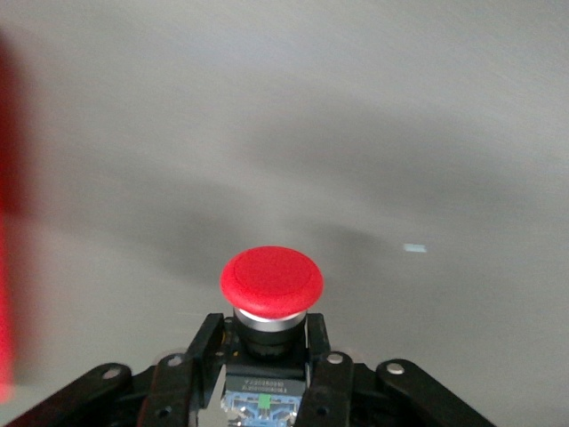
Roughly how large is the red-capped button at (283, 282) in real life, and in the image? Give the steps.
Physical size ≈ 3.8 cm
Opposite edges: (220, 282), (323, 282)
Size in the image = 323 - 220 = 103 px
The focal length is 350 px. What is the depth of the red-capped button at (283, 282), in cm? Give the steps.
Depth = focal length · physical size / size in the image = 350 · 3.8 / 103 = 12.9 cm
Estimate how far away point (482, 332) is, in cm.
24.1
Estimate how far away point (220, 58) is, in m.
0.18
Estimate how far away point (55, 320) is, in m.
0.29
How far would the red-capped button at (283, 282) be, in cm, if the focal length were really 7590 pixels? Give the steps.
Depth = focal length · physical size / size in the image = 7590 · 3.8 / 103 = 280.0 cm
